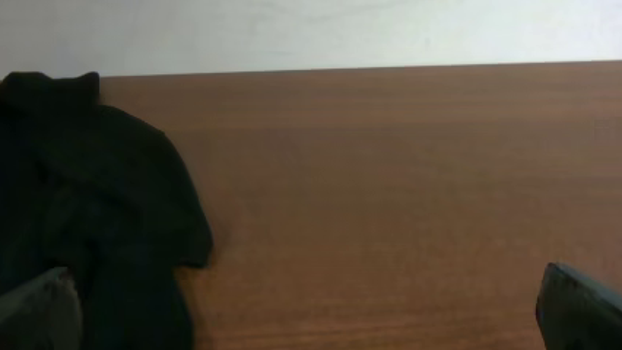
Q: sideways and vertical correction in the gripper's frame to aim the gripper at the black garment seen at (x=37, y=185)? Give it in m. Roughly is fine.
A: 0.22 to the left, then 0.14 down
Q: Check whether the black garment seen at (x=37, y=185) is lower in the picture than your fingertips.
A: no
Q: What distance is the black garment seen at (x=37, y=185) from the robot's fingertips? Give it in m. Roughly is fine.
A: 0.36
